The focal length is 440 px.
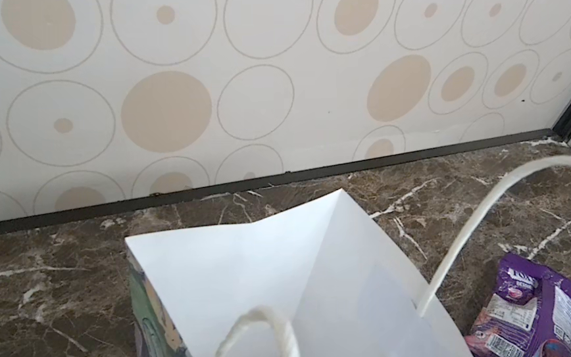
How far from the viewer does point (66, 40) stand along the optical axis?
42.6cm

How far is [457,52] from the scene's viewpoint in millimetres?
649

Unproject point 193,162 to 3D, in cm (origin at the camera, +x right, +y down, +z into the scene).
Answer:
(-12.2, -1.8, 58.6)

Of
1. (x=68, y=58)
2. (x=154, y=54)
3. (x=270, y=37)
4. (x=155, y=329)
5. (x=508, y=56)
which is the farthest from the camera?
(x=508, y=56)

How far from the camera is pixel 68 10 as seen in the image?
0.410 m

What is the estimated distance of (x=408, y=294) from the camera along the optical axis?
8.48 inches

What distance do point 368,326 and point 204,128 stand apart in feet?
1.242

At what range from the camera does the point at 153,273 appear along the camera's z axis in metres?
0.203

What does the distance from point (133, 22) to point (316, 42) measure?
213 millimetres

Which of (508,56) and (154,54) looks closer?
(154,54)

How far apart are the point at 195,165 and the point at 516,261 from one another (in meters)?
0.424

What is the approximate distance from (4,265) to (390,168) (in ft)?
1.691

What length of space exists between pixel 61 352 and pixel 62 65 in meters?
0.258

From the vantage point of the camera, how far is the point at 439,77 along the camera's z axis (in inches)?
26.27

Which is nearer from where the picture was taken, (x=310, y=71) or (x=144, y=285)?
(x=144, y=285)

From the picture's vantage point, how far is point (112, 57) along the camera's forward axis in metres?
0.455

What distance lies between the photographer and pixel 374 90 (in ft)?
2.085

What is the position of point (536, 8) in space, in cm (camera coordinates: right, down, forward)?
(36.2, -22.9, 65.0)

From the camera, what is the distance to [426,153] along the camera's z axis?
733 millimetres

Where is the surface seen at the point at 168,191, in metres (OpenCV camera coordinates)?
(-0.159, 0.018, 0.597)

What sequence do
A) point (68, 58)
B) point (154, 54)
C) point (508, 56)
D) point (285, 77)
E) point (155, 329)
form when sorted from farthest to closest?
1. point (508, 56)
2. point (285, 77)
3. point (154, 54)
4. point (68, 58)
5. point (155, 329)

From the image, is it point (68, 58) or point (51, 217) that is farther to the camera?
point (51, 217)

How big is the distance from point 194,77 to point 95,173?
0.164 m
